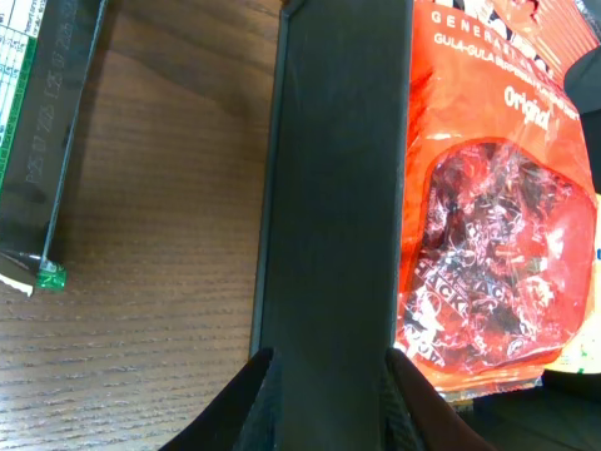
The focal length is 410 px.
Taking depth into account, the spot at 207,208 and the spot at 371,318 are nine centimetres apart.
With the spot at 466,153 set to zero depth, the spot at 207,208 sits at four centimetres.
The distance from the camera to the spot at 392,192 is ten centimetres.
Depth-wise, of the spot at 371,318 and the spot at 446,393, the nearer is the spot at 371,318.
